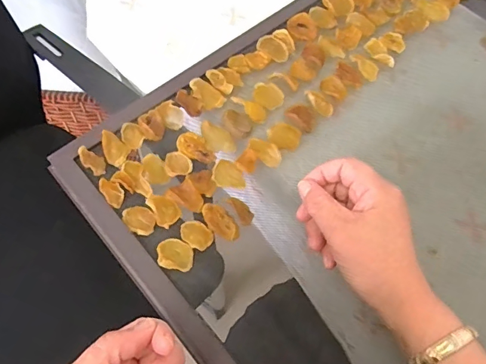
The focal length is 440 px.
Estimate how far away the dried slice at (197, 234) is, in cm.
36.4
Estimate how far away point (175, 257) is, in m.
0.354
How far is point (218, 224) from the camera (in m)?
0.368
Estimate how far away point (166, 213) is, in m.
0.368
